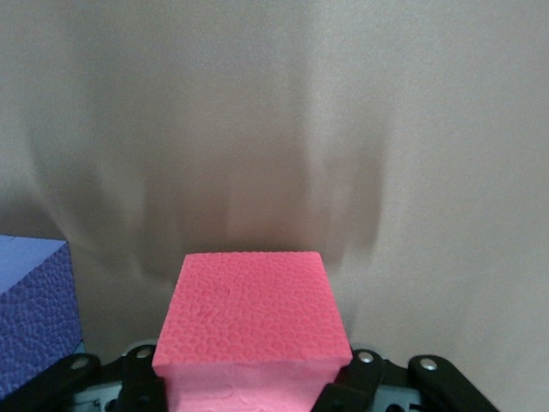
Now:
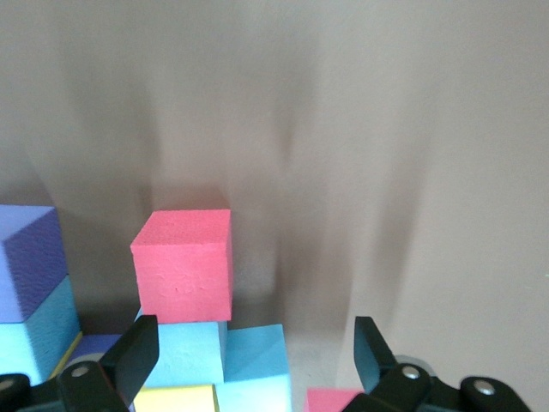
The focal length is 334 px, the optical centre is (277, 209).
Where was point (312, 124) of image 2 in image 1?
[526, 128]
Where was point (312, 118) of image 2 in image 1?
[529, 119]
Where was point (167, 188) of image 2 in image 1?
[254, 223]
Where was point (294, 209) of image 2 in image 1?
[455, 267]
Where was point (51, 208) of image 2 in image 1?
[61, 243]
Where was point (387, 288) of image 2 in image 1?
out of view
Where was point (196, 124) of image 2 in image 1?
[322, 117]
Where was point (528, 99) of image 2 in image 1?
out of view
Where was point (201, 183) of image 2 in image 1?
[311, 218]
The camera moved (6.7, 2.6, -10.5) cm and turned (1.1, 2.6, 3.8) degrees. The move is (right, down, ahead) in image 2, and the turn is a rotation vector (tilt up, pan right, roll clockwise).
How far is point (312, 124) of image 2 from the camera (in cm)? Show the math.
Same point in image 1: (526, 128)
Lens distortion: small
With the camera's turn undone = (526, 128) rotated by (-1.1, -2.6, -3.8) degrees = (497, 122)
Shift in x = 497 - 312 = 185 px
Pixels from centre = 497 - 277 = 220 px
Depth = (focal length * move right - pixels from centre * move ahead) / shift = (334 * 6.7 - 220 * (-10.5)) / 185 = (2237.8 - (-2310)) / 185 = 4547.8 / 185 = 24.6 cm
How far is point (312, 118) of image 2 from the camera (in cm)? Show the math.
Same point in image 1: (529, 119)
Lens distortion: small
With the camera's turn undone = (529, 119) rotated by (-1.1, -2.6, -3.8) degrees = (499, 113)
Shift in x = 499 - 312 = 187 px
Pixels from centre = 499 - 277 = 222 px
Depth = (focal length * move right - pixels from centre * move ahead) / shift = (334 * 6.7 - 222 * (-10.5)) / 187 = (2237.8 - (-2331)) / 187 = 4568.8 / 187 = 24.4 cm
